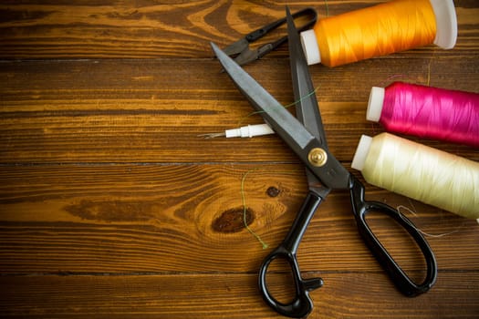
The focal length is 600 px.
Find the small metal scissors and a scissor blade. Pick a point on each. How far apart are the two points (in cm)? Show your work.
Small metal scissors: at (260, 33), depth ≈ 51.4 cm
Scissor blade: at (286, 127), depth ≈ 47.5 cm
Offset across the image ≈ 8.5 cm
Depth offset = 51.4 - 47.5 = 3.9 cm
Straight-line distance = √(offset across the image² + depth offset²) = √(8.5² + 3.9²) = 9.4 cm
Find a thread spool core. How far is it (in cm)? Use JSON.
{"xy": [361, 152], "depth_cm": 47.9}
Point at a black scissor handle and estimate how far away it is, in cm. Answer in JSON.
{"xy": [380, 249], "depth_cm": 47.6}
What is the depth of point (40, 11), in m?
0.534
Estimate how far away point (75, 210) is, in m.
0.516
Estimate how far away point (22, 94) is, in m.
0.528
